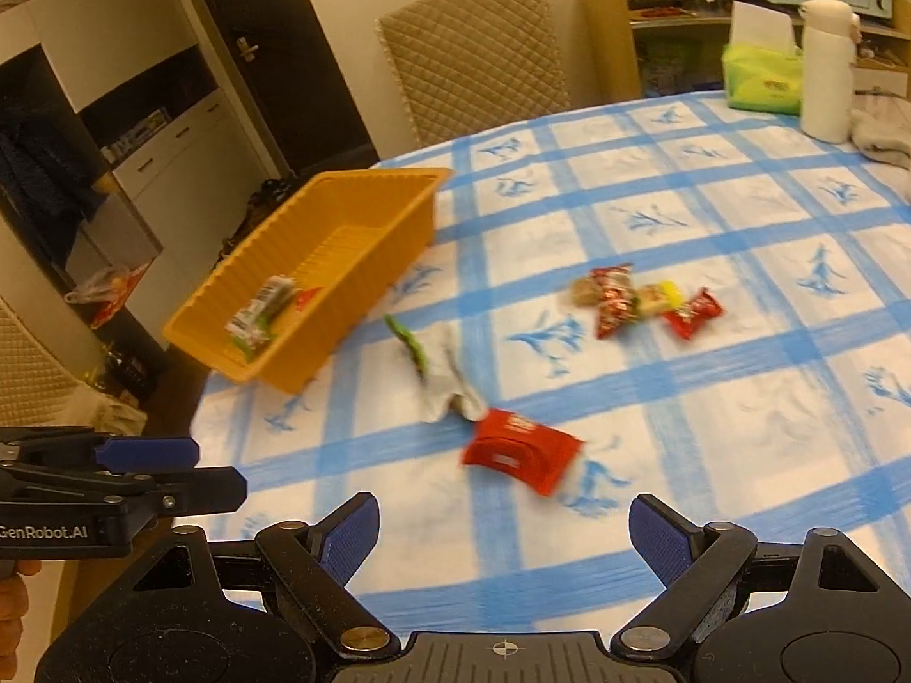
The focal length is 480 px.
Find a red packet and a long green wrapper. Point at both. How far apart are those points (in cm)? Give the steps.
Red packet: at (522, 449), depth ≈ 26.7 cm
Long green wrapper: at (436, 373), depth ≈ 31.9 cm
Difference across the image ≈ 7.1 cm
Depth difference = 31.9 - 26.7 = 5.2 cm
Distance = √(difference across the image² + depth difference²) = √(7.1² + 5.2²) = 8.8 cm
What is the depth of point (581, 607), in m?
0.226
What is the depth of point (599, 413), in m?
0.296
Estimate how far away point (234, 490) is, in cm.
17.9
